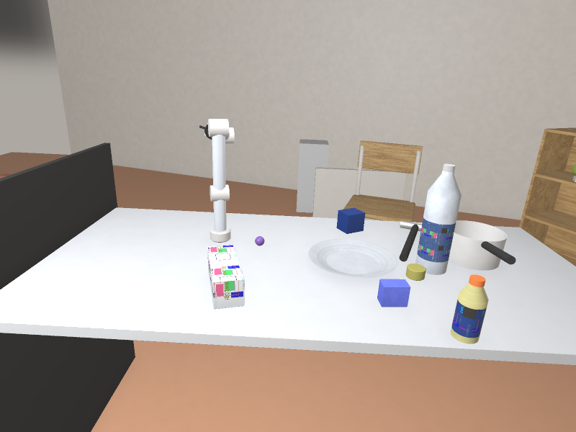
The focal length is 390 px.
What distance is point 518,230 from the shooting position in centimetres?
148.4

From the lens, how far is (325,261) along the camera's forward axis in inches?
45.53

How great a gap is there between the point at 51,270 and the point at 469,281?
1050mm

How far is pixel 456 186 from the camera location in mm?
1048

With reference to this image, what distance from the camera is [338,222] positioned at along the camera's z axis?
141.1 centimetres

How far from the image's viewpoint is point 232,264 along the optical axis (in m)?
0.969

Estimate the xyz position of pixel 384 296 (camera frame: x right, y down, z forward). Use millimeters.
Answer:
(232, 194, 937)

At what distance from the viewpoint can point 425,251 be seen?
110.8 cm

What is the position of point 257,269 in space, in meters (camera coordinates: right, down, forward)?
(-0.087, 0.153, 1.104)

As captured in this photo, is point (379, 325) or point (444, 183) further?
point (444, 183)

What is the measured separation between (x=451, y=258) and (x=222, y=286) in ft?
2.364

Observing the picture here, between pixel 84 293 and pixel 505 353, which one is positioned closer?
pixel 505 353

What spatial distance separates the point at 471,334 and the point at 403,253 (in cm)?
39.3

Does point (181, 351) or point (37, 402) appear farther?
point (181, 351)

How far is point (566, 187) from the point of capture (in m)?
2.377

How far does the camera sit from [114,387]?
1612mm

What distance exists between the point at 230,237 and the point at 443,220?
0.658 m

